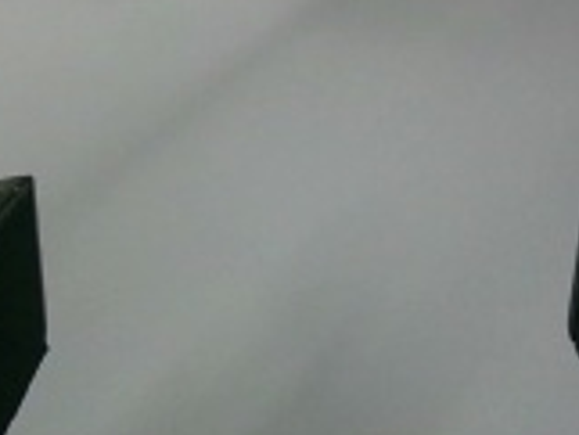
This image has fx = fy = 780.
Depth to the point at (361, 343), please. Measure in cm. 18.4 centimetres
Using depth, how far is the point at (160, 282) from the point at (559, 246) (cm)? 10.1 centimetres
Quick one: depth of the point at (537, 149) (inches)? 8.6 inches
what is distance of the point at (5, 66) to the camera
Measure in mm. 219 millimetres
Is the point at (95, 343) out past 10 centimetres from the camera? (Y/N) Y
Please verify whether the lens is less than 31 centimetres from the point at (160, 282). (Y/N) Y
